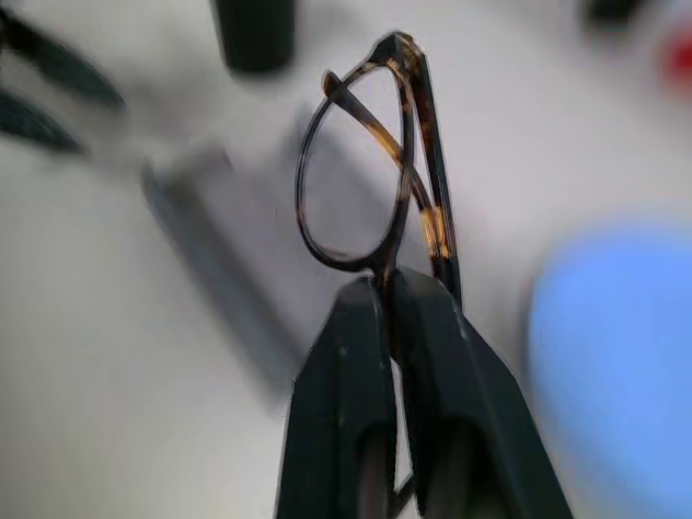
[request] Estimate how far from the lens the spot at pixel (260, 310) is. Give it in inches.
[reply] 10
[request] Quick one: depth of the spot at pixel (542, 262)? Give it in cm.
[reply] 28
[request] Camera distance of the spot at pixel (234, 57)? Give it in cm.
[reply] 32
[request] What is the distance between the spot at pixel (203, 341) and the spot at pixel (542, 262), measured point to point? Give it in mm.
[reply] 213
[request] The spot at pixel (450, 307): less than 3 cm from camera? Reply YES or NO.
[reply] NO
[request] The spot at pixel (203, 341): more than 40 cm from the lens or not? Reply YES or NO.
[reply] NO
